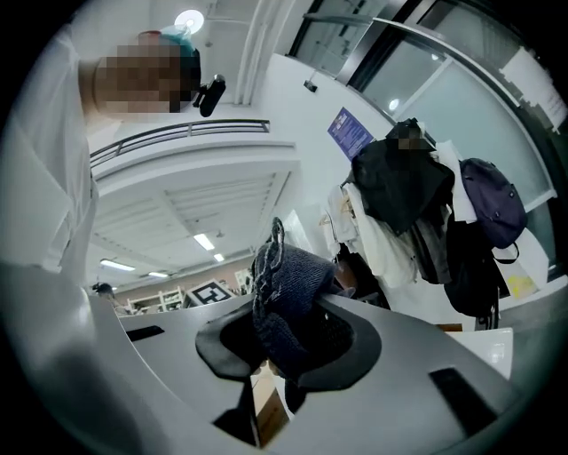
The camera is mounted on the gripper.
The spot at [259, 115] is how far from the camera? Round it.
93in
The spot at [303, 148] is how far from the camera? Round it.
61in
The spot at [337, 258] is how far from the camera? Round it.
44in
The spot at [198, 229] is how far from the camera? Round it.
106in
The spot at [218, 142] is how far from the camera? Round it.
51in
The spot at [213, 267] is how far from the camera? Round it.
187in
